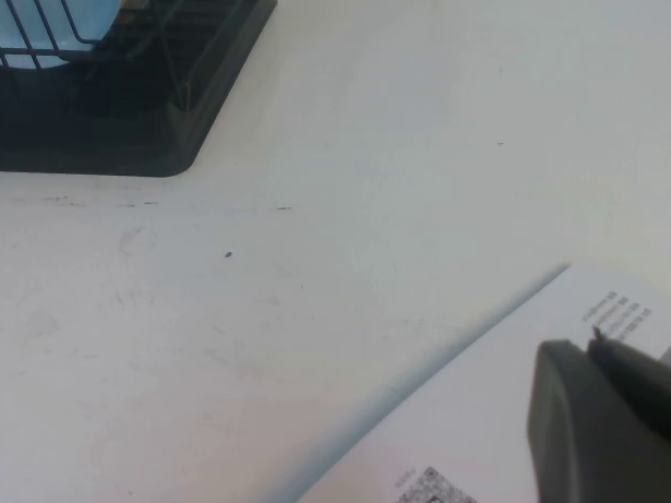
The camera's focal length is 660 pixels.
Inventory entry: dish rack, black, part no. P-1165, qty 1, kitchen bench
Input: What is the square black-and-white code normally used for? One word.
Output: Scanning
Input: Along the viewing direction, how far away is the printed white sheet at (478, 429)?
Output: About 25.3 cm
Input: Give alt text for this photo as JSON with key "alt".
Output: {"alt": "A pale, marked tabletop with a black rack at top left and a printed white sheet at lower right, partly hidden by a dark gripper."}
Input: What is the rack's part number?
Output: P-1165
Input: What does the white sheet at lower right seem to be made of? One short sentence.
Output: It seems to be made of paper.
